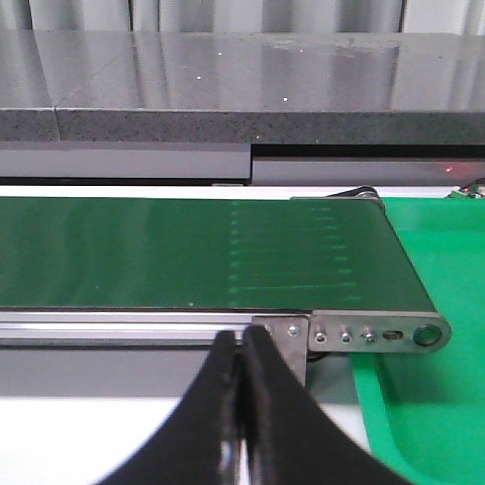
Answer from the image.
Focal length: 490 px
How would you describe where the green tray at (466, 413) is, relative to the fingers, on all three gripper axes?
Right 13.8 cm, down 14.1 cm, forward 14.7 cm
